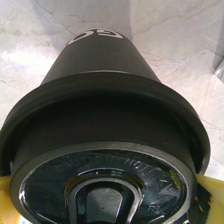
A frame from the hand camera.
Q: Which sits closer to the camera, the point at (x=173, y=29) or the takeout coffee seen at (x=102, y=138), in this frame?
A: takeout coffee seen at (x=102, y=138)
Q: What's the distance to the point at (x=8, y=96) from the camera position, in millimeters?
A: 187
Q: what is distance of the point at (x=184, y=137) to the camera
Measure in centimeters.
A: 8
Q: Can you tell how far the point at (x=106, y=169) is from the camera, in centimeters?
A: 7
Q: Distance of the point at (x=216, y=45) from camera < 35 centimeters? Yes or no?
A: yes
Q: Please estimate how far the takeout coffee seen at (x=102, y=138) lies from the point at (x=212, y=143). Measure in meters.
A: 0.23
